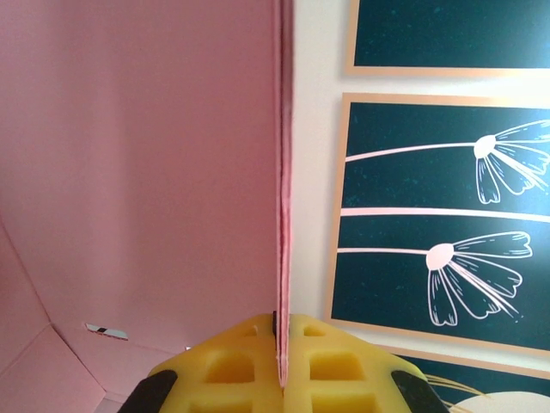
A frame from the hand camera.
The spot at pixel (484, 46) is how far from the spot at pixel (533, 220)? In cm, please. Estimated: 22 cm.
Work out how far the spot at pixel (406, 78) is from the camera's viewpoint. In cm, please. The depth is 41 cm.
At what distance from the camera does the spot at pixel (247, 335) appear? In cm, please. The camera is 8 cm from the spot at pixel (247, 335).
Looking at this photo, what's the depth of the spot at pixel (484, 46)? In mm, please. The depth is 387 mm.
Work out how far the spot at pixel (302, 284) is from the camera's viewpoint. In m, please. It's roughly 0.50 m from the lens.
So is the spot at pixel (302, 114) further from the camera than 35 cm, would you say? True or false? true
